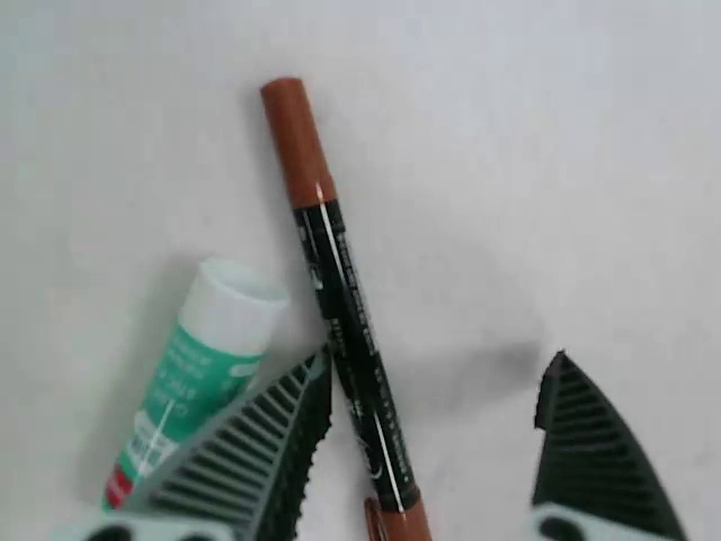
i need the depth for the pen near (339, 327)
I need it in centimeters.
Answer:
12.5
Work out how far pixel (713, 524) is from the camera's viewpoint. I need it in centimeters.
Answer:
15.1
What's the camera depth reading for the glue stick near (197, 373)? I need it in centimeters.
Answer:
11.9
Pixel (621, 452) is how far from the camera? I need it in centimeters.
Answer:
9.0
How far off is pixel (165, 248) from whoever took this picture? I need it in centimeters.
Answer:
12.7
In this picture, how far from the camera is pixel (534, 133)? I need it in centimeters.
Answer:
12.3
